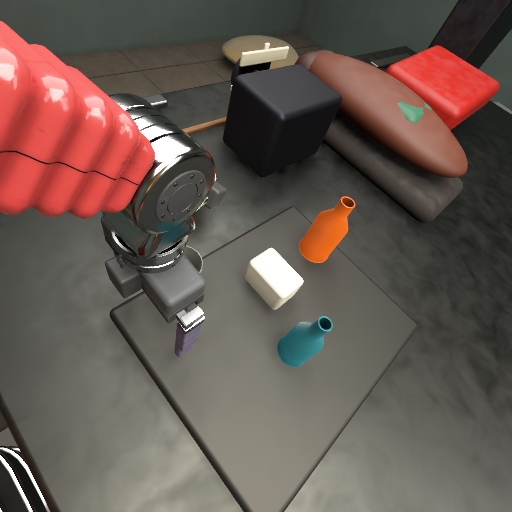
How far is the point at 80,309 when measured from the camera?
19.09 inches

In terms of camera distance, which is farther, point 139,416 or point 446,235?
point 446,235

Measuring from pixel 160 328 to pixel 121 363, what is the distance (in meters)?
0.075

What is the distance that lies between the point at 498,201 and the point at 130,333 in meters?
1.192

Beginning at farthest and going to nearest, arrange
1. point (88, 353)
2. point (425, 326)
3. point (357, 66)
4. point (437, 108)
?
1. point (437, 108)
2. point (357, 66)
3. point (425, 326)
4. point (88, 353)

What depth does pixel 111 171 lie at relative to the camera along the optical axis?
15.6cm

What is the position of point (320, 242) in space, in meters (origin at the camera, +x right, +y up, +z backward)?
(0.126, 0.026, -0.580)

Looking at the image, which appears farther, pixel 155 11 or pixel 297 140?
pixel 155 11

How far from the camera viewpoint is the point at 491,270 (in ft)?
2.620

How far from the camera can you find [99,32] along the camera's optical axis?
7.163 ft

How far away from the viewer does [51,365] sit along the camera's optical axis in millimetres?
433

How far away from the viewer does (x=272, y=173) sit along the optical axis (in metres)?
0.779

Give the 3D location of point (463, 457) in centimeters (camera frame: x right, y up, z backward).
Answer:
(35.5, -34.5, -50.9)

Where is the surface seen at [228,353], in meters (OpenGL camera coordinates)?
(-0.045, -0.158, -0.481)

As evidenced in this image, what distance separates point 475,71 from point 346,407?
1.414 m

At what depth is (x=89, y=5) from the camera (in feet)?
6.662

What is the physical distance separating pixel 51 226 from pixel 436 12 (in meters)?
3.448

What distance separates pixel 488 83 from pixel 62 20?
252.4cm

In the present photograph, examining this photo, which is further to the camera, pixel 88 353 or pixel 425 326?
pixel 425 326

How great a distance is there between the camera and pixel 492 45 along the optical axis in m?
1.381

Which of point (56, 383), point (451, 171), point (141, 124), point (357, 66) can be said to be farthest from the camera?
point (357, 66)

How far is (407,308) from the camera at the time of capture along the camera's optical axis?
65.6cm

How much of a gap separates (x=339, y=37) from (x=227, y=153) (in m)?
3.335
